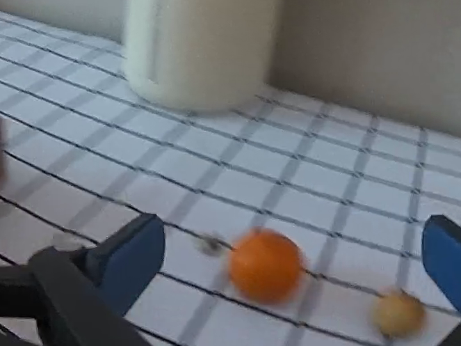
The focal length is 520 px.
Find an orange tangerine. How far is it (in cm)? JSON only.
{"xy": [265, 264], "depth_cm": 24.7}
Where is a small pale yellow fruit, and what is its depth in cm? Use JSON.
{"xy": [400, 313], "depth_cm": 24.0}
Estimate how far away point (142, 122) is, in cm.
40.5
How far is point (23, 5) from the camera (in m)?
0.584
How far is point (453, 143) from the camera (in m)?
0.468
